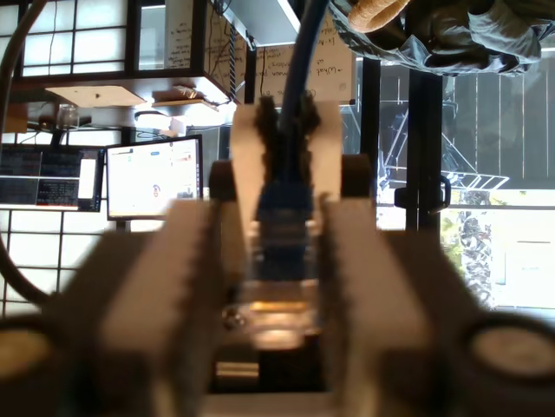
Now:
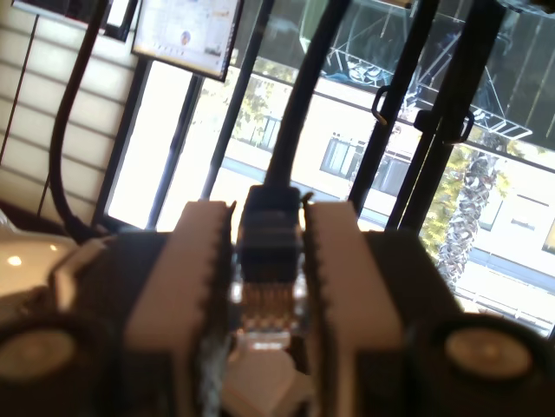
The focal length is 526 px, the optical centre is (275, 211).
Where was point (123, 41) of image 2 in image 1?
[98, 210]
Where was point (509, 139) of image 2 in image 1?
[489, 191]
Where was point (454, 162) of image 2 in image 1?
[446, 229]
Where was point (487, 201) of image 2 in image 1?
[491, 256]
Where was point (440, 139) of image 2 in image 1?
[425, 210]
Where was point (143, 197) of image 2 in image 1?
hidden
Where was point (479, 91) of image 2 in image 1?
[444, 156]
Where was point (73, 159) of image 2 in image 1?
hidden
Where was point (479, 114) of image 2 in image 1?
[453, 176]
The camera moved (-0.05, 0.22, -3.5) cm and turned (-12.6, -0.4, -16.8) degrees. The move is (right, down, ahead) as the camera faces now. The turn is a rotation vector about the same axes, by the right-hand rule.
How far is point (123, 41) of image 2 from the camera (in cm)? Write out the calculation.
Same point in image 1: (98, 210)
Lens distortion: small
Corrected for the turn = (98, 210) rotated by (12.6, 0.4, 16.8) degrees = (121, 41)
Disparity in x = 121 - 123 = -2 px, too small to triangulate
Estimated depth ~ 222.5 cm
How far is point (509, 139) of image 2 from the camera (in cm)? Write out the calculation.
Same point in image 1: (489, 191)
Lens distortion: small
Corrected for the turn = (489, 191) rotated by (12.6, 0.4, 16.8) degrees = (511, 140)
Disparity in x = 511 - 509 = 2 px, too small to triangulate
Estimated depth ~ 293.3 cm
